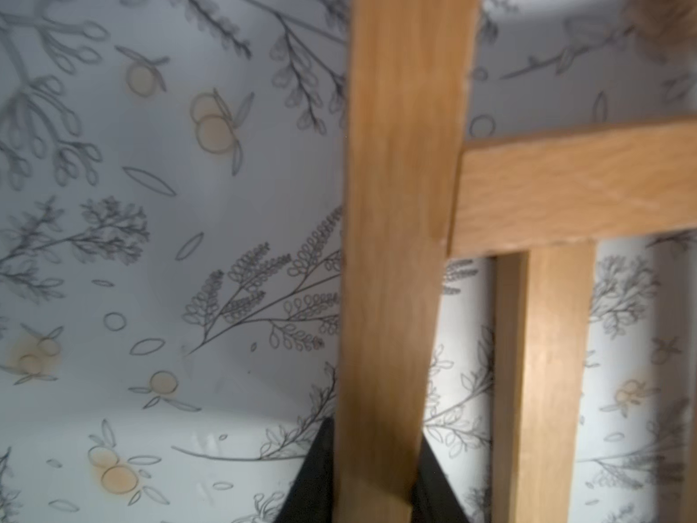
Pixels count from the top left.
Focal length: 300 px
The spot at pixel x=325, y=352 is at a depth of 9.4 cm.
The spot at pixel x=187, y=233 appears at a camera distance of 8.7 cm.
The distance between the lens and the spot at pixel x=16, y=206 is 8.7 cm.
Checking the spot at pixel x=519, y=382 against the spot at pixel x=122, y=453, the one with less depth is the spot at pixel x=519, y=382.
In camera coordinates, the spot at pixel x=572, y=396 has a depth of 8.1 cm.
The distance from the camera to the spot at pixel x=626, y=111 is 7.3 cm.
